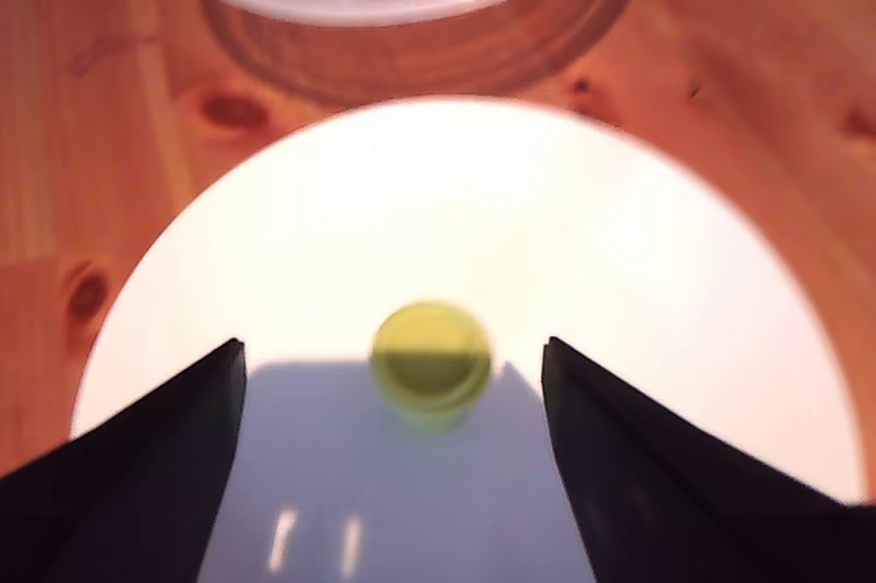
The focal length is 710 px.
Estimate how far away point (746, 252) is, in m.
0.210
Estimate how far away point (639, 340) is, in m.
0.208
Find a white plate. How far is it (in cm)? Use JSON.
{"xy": [527, 216], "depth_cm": 23.2}
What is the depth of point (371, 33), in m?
0.291
